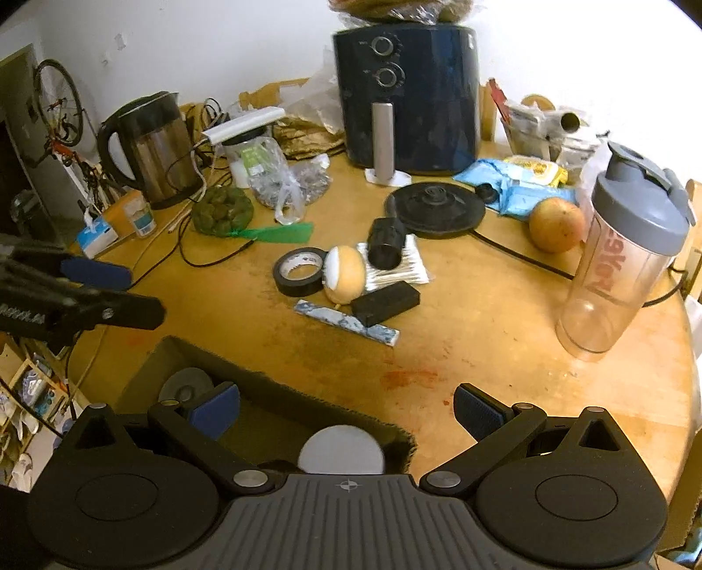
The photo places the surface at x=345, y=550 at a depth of 3.7 centimetres.
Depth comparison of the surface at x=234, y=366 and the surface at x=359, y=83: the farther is the surface at x=359, y=83.
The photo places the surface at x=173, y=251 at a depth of 50.2 centimetres.
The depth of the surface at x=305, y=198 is 53.4 centimetres.
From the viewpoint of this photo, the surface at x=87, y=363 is 35.7 centimetres away.
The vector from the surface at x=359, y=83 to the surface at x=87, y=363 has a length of 60.8 centimetres.
